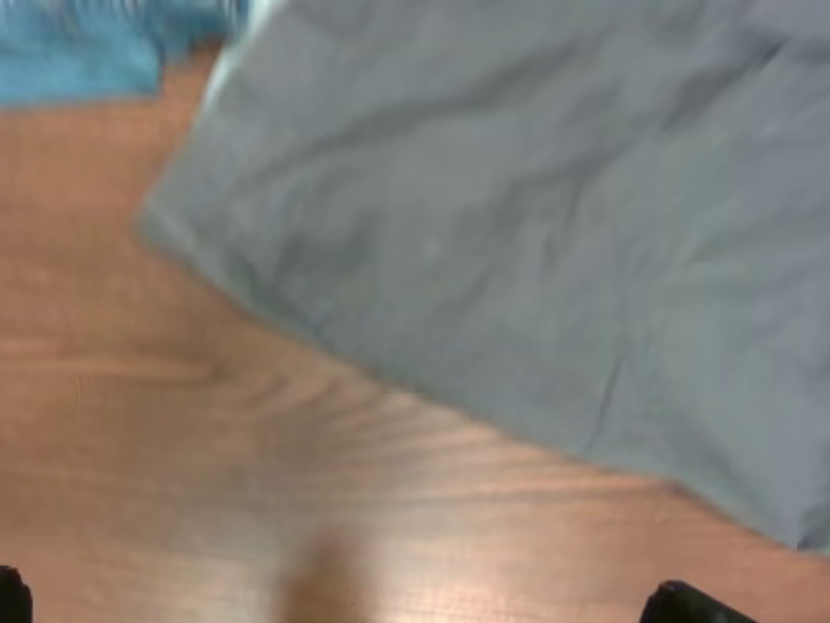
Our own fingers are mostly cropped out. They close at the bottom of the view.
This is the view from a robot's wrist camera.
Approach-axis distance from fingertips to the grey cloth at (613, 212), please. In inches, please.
12 in
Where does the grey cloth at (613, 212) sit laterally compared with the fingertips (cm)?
16 cm right
